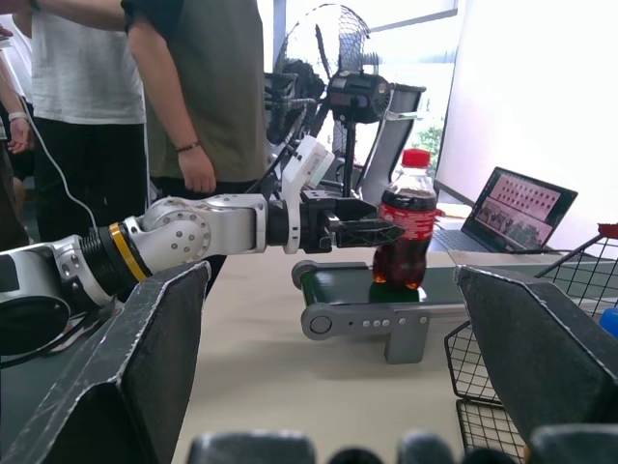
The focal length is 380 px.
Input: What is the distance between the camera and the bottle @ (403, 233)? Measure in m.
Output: Depth: 0.40 m.
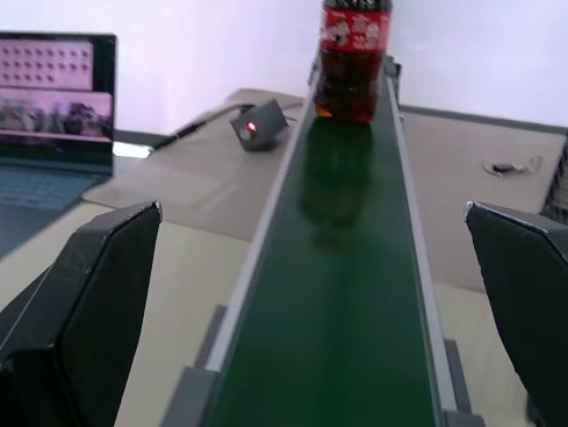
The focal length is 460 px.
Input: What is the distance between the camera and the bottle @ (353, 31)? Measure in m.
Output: Depth: 0.37 m.
